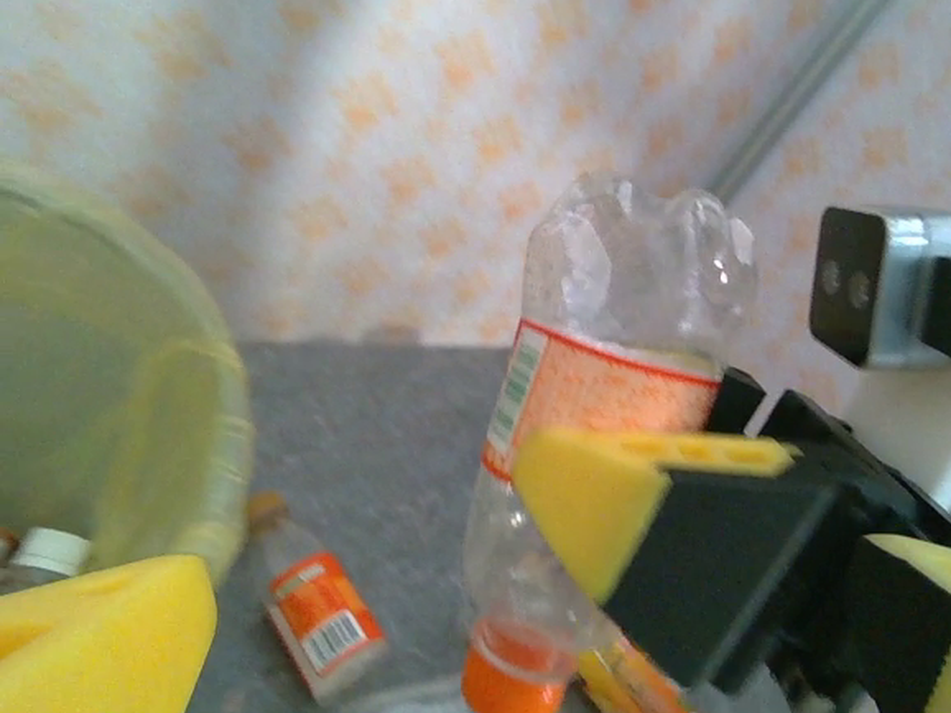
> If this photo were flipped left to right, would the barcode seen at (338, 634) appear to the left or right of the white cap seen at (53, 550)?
left
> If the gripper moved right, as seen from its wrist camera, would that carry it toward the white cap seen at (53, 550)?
no
